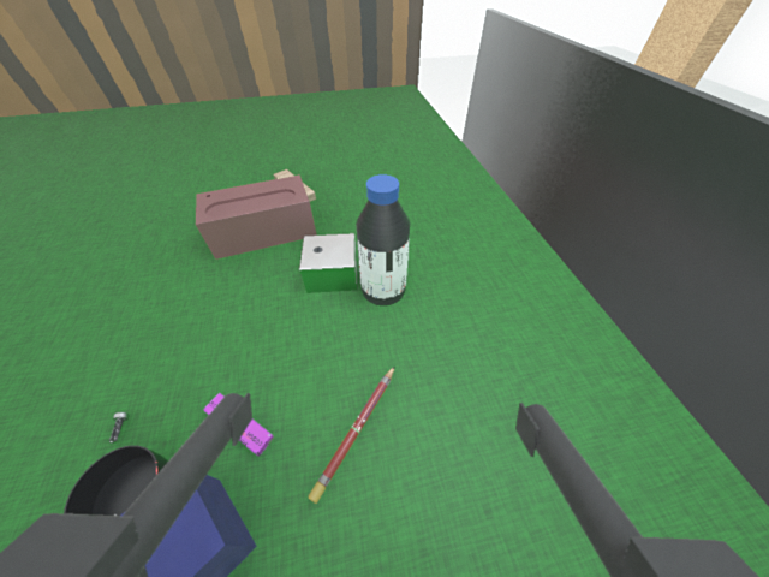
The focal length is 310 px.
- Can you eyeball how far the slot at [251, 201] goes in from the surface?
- about 0.5 cm
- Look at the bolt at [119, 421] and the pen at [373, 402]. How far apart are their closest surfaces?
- about 18.4 cm
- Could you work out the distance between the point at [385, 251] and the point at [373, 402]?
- about 14.8 cm
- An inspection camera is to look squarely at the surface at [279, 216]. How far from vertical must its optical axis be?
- about 90°
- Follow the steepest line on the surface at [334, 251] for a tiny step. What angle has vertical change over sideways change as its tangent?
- about 0°
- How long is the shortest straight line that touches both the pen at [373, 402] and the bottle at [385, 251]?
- about 8.3 cm
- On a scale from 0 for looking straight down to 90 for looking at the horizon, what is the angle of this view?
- about 40°
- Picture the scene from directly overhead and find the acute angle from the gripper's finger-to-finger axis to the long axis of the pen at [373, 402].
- about 61°
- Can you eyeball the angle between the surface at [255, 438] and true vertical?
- about 90°
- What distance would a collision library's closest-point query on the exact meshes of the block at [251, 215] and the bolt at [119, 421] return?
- about 21.4 cm
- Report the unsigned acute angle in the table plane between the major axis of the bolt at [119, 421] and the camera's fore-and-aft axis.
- about 11°
